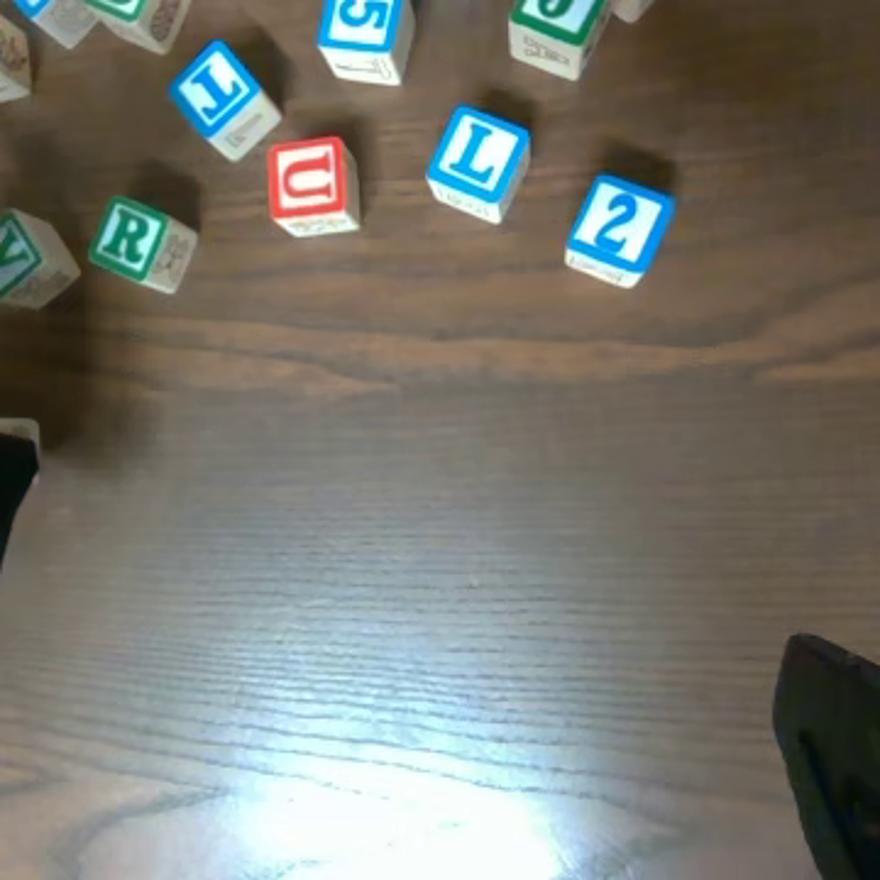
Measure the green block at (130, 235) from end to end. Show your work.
True size ≈ 2.9 cm
Edges: (115, 272), (142, 207)
Size in the image = √((142 - 115)² + (272 - 207)²) = 70 px
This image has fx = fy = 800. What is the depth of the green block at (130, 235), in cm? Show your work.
Distance from the camera = focal length × true size / size in the image = 800 × 2.9 / 70 = 33.1 cm
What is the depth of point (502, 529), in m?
0.326
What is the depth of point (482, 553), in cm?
32.8
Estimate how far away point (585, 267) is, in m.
0.307
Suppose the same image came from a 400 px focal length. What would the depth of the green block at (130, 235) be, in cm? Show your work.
Distance from the camera = focal length × true size / size in the image = 400 × 2.9 / 70 = 16.6 cm
